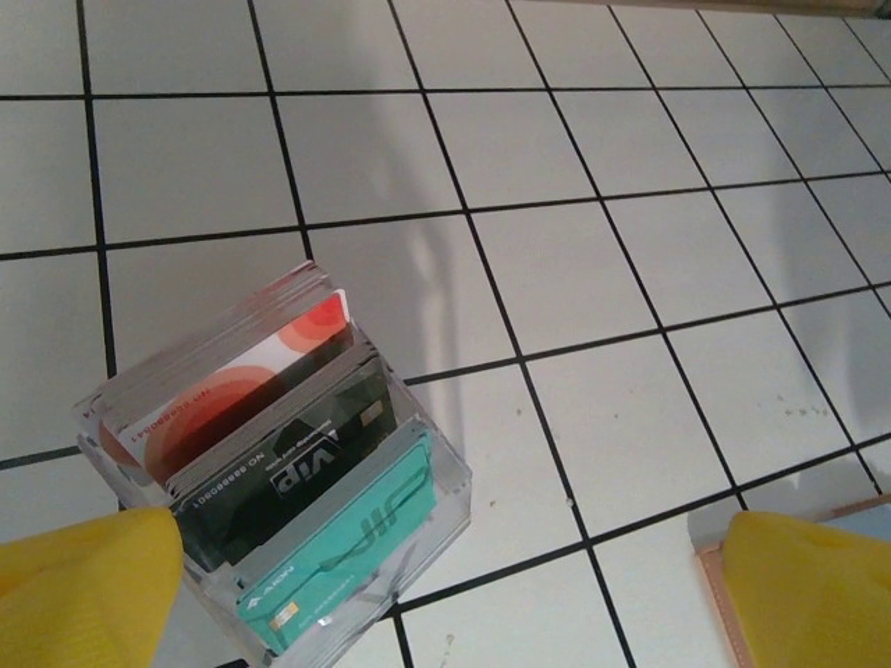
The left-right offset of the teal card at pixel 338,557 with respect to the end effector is 4.1 cm to the left.
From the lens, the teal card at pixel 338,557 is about 20.7 cm away.
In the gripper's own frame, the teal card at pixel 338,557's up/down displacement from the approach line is 9.4 cm down.
